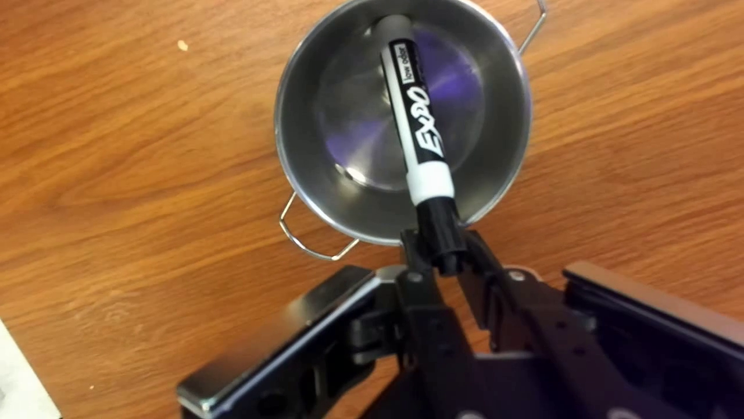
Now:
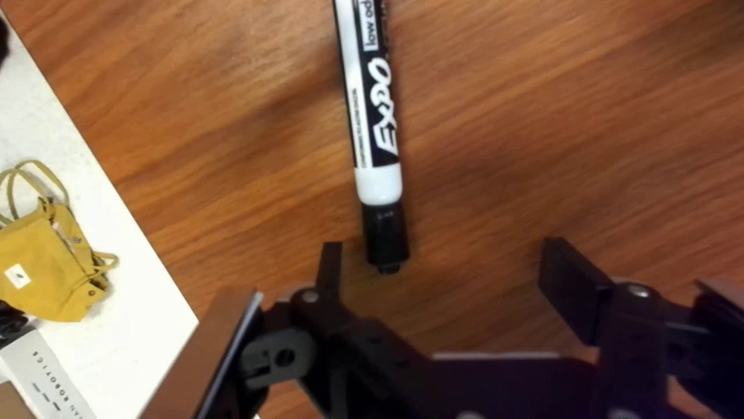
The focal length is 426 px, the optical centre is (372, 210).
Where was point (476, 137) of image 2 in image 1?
[210, 269]
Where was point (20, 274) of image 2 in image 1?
out of view
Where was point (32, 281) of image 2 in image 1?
out of view
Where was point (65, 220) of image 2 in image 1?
out of view
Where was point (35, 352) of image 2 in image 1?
out of view
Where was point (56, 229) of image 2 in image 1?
out of view
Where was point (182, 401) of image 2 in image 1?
on the gripper
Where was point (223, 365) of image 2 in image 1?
on the gripper
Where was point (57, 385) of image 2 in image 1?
out of view
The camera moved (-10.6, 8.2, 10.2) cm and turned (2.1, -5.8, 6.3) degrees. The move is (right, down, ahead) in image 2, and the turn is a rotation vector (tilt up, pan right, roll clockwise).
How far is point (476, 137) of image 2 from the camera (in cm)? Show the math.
Same point in image 1: (210, 269)
Lens distortion: small
With the camera's turn undone = (210, 269) rotated by (-2.1, 5.8, -6.3) degrees = (265, 298)
Disparity in x = 265 - 476 = -211 px
Pixels from centre = 265 - 372 = -107 px
Depth = (focal length · move right - pixels from centre · move ahead) / disparity = (426 · (-10.6) - (-107) · 10.2) / (-211) = (-4515.6 - (-1091.4)) / (-211) = -3424.2 / (-211) = 16.2 cm
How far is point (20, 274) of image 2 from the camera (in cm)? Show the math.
Same point in image 1: out of view, so can't triangulate
Estimated depth ≈ 97.9 cm
